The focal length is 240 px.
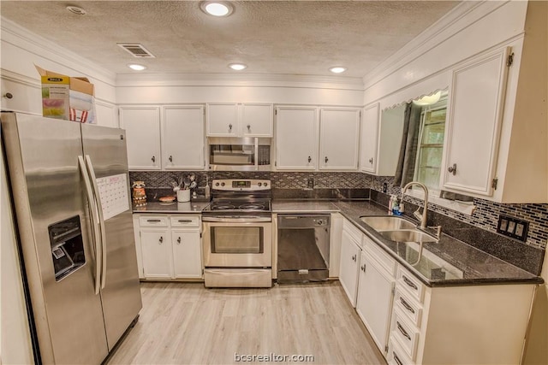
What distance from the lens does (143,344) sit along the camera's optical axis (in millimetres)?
2004

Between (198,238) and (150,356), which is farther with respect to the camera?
(198,238)

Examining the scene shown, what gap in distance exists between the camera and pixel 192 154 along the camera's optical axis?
296cm

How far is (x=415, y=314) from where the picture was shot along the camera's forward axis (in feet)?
4.51

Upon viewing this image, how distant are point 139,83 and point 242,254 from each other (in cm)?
240

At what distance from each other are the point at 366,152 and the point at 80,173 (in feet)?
8.95

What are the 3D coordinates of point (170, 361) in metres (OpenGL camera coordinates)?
(-0.79, -1.37, -1.85)

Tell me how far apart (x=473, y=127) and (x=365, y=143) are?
61.1 inches

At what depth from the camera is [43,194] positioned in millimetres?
1244

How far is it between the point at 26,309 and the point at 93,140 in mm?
1009

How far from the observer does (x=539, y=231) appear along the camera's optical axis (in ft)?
4.33

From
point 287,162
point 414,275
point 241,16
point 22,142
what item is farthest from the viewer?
point 287,162

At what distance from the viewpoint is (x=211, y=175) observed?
3246 millimetres

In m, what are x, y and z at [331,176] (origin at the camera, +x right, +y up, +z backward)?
(0.80, 0.08, -3.31)

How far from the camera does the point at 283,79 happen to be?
291cm

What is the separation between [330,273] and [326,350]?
3.31 ft

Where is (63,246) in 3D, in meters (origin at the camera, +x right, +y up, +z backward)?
(-1.23, -0.38, -1.41)

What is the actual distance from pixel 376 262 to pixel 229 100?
2.35 meters

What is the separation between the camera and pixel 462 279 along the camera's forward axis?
128 centimetres

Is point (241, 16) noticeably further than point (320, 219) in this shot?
No

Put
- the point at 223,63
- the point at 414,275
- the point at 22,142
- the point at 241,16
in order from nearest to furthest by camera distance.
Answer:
the point at 22,142 < the point at 414,275 < the point at 241,16 < the point at 223,63

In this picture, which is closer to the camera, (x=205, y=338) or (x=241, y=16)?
(x=241, y=16)

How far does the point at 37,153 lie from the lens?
122cm
